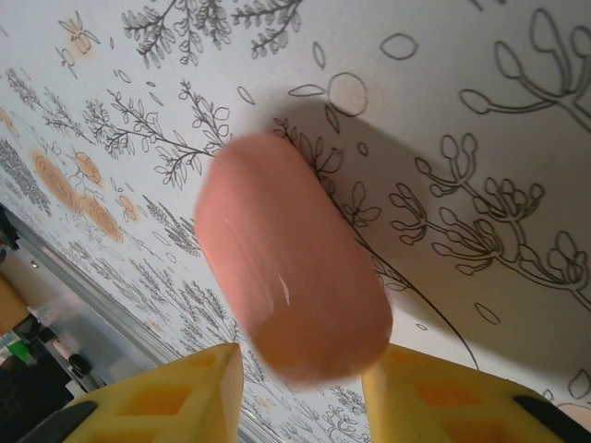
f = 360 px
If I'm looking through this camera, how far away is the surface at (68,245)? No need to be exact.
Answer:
11 inches
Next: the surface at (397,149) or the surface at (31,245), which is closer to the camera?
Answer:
the surface at (397,149)
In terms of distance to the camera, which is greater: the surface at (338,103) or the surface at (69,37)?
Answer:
the surface at (69,37)
